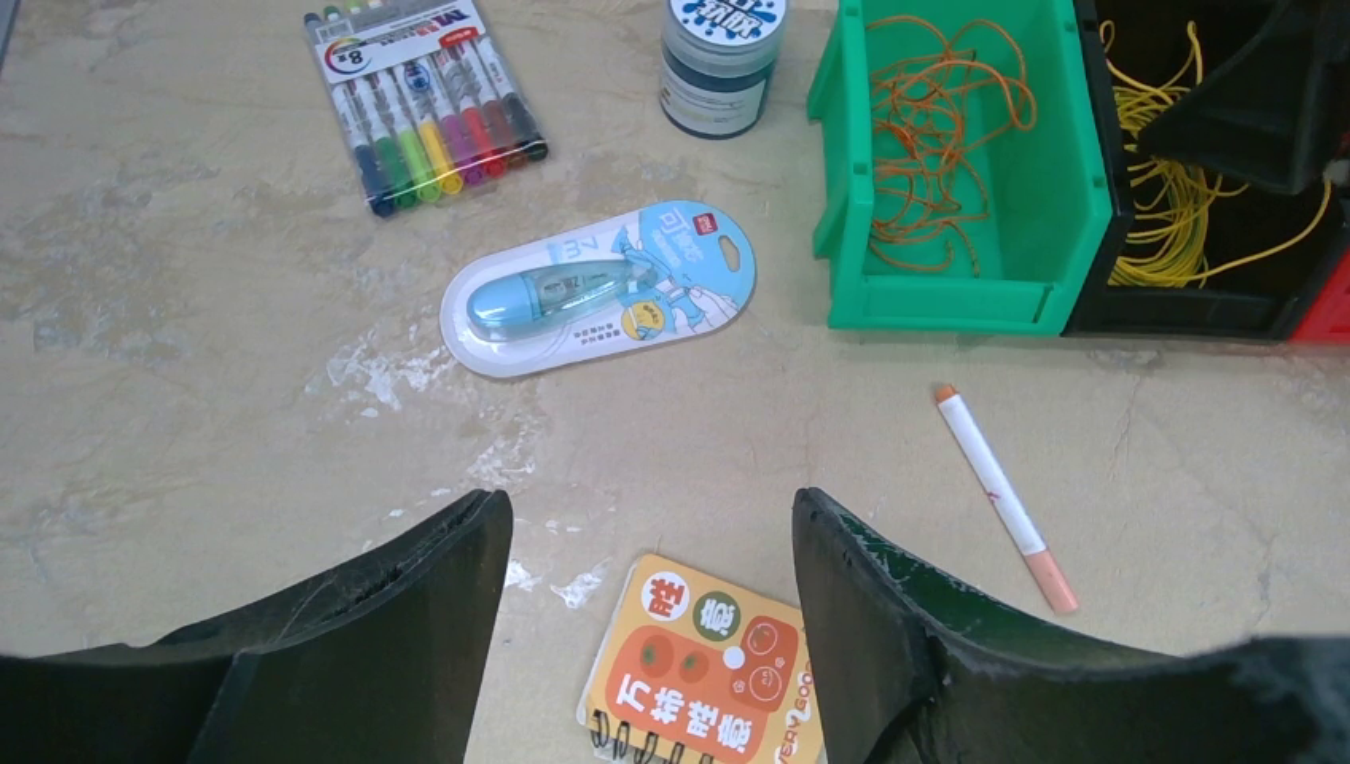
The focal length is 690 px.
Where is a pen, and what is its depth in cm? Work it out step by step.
Pixel: (1043, 565)
Endpoints: (941, 387), (1069, 612)
Size in pixels = √((1069 - 941)² + (612 - 387)²) = 259 px
Actual size ≈ 12.5 cm
Depth = focal length · actual size / size in pixels = 690 · 12.5 / 259 = 33.3 cm
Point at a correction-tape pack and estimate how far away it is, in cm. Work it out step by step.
Pixel: (634, 282)
Endpoints: (445, 335), (751, 248)
Size in pixels = √((751 - 445)² + (335 - 248)²) = 318 px
Actual size ≈ 16.9 cm
Depth = focal length · actual size / size in pixels = 690 · 16.9 / 318 = 36.7 cm
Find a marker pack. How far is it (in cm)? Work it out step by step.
Pixel: (438, 123)
Endpoints: (340, 119), (503, 60)
Size in pixels = √((503 - 340)² + (119 - 60)²) = 173 px
Actual size ≈ 9.6 cm
Depth = focal length · actual size / size in pixels = 690 · 9.6 / 173 = 38.3 cm
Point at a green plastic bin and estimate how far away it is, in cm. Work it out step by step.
Pixel: (1038, 166)
Endpoints: (825, 167), (1102, 167)
Size in pixels = 1102 - 825 = 277 px
Actual size ≈ 13.2 cm
Depth = focal length · actual size / size in pixels = 690 · 13.2 / 277 = 32.9 cm
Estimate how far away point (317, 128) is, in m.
0.385
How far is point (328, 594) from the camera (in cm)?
8.5
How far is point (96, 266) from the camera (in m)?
0.353
